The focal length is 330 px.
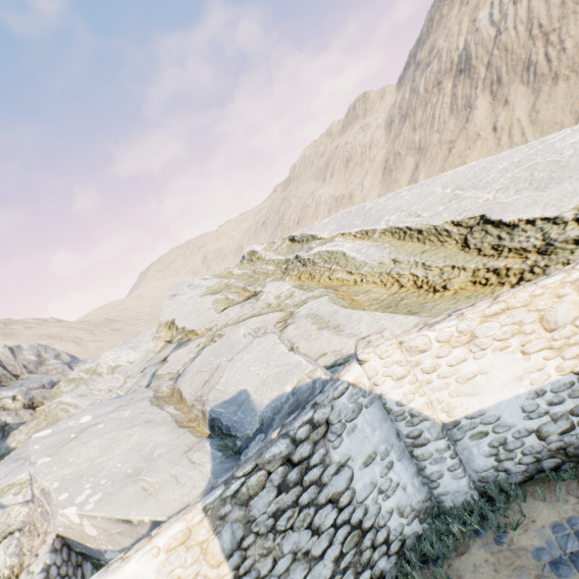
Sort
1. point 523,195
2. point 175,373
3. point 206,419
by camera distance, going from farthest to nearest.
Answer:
point 175,373, point 523,195, point 206,419

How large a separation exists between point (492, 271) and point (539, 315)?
3.37 metres

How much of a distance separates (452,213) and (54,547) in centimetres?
1135

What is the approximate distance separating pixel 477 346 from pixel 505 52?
50685mm

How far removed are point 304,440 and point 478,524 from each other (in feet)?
10.1

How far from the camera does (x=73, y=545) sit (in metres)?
6.06

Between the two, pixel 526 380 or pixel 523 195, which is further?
pixel 523 195

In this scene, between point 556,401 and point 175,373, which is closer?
point 556,401

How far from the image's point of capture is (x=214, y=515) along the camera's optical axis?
4.30 m

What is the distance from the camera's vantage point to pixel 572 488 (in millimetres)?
4974

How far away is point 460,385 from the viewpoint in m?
5.29

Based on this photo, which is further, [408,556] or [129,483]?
[129,483]

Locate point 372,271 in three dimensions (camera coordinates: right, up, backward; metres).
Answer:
(2.62, 0.58, -10.15)

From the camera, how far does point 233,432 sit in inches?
245

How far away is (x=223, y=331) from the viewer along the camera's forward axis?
37.7ft

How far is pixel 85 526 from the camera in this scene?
18.7 feet

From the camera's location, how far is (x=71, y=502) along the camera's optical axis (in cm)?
579

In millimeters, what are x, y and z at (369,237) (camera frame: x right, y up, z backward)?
(2757, 1820, -11034)

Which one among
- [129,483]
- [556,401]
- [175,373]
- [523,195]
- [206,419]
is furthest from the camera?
[175,373]

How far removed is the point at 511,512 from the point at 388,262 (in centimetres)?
644

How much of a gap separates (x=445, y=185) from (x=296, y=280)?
241 inches

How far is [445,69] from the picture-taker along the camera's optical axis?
50162 millimetres

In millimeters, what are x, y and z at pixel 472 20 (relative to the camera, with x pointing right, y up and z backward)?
(28067, 41174, -47771)
